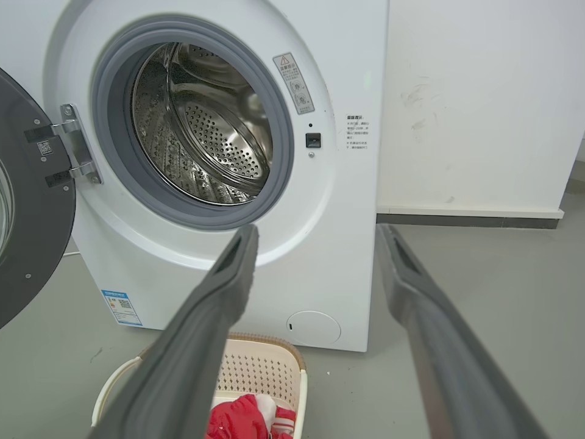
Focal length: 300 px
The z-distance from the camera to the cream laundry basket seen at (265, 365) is 568 mm.
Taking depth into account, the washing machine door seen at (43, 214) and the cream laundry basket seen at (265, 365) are 455 mm apart.
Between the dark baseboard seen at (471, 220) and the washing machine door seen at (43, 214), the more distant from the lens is the dark baseboard.
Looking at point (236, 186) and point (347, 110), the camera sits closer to point (347, 110).
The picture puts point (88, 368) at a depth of 702 mm.
